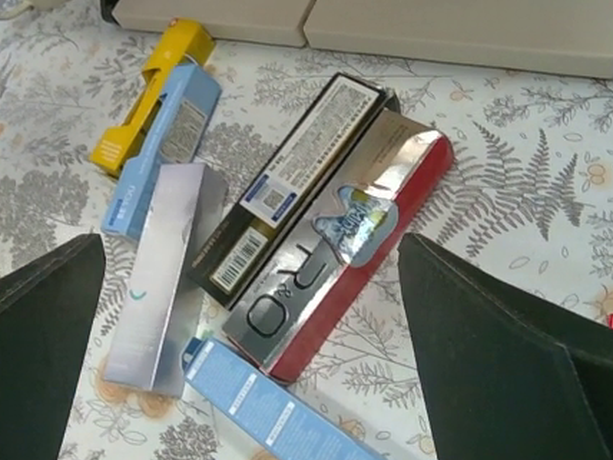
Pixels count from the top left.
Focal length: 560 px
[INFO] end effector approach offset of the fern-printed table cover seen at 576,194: 5.2 in
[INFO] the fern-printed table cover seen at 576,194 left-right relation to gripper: right
